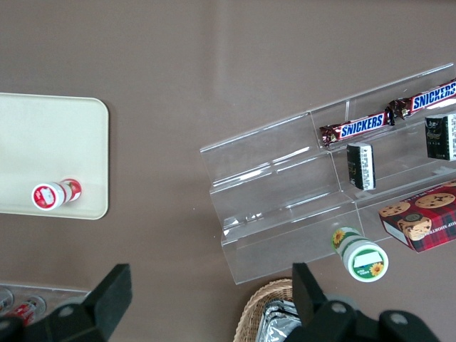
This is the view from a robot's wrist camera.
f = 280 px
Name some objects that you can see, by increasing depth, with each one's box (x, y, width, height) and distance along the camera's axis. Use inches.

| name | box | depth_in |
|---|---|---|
| white round container | [332, 227, 57, 55] | 13.4 |
| small black box | [347, 142, 28, 48] | 17.6 |
| candy bar | [320, 112, 74, 35] | 20.0 |
| red and white bottle | [31, 179, 51, 32] | 20.8 |
| silver foil package | [256, 300, 45, 42] | 22.3 |
| clear plastic organizer | [200, 63, 256, 221] | 23.4 |
| wicker basket | [234, 279, 58, 63] | 23.8 |

